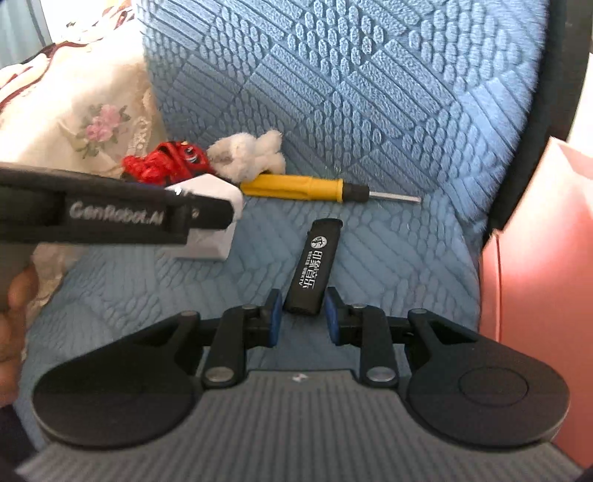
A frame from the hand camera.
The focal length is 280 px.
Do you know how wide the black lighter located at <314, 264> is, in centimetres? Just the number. 2.0
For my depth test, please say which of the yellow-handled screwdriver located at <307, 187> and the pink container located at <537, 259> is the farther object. yellow-handled screwdriver
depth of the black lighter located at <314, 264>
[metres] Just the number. 0.169
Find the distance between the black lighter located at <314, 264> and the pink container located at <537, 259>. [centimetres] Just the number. 13.4
